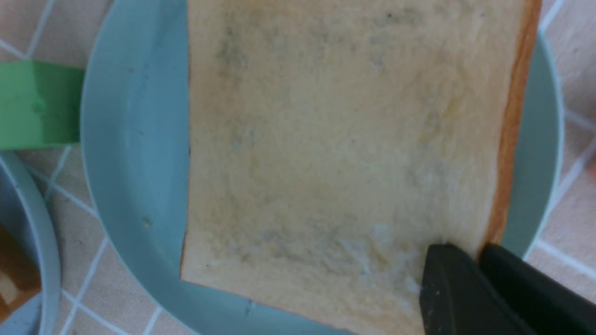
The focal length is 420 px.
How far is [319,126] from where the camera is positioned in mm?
118

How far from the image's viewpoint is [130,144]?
7.79 inches

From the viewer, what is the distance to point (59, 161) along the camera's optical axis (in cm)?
22.1

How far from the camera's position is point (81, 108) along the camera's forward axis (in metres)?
0.187

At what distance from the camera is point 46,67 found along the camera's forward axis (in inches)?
7.05

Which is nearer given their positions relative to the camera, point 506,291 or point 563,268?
point 506,291

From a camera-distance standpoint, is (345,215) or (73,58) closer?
(345,215)

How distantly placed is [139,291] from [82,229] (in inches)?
1.76

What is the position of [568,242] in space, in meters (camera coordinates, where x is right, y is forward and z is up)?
(0.109, 0.173, -0.029)

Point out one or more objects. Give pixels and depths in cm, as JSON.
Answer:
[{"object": "green cube", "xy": [37, 104], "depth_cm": 18.0}, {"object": "golden-brown toast slice", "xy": [335, 153], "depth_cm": 11.7}, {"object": "mint-green plate", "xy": [135, 153], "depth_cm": 19.9}]

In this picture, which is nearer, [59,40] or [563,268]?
[563,268]

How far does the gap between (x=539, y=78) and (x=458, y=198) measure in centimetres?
8.3

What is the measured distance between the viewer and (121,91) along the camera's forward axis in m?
0.193

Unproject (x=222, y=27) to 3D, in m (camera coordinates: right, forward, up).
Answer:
(-0.024, 0.127, 0.044)

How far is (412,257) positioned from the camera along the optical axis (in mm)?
111

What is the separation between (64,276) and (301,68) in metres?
0.186

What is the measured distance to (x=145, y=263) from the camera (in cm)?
19.2
